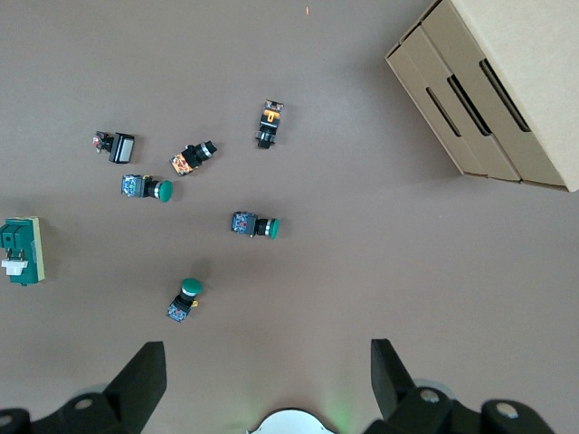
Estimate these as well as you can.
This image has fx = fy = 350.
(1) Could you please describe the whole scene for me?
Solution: Several small black components, some with green caps and blue or orange bases, lie scattered on a plain grey surface. A beige drawer unit with dark handles sits at the upper right, and a teal part with a pale edge is at the left. Two dark gripper fingers reach in from the bottom, with a white rounded object between them.
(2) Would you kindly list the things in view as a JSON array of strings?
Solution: ["small black components with green caps", "small black components without green caps", "teal part with a pale edge", "beige drawer unit with dark handles", "dark gripper fingers", "white rounded object", "grey surface"]
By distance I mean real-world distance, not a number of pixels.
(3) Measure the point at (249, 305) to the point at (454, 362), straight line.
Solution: approx. 41.5 cm
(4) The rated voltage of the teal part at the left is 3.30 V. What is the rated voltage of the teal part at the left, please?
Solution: 3.30 V
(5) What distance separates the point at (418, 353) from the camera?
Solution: approx. 67.5 cm
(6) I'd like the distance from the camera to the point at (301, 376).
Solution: approx. 69.3 cm
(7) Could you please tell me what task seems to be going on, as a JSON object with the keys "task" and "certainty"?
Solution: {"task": "possibly picking up or sorting the small components scattered on the surface", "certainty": "low, as the gripper is not holding anything yet"}
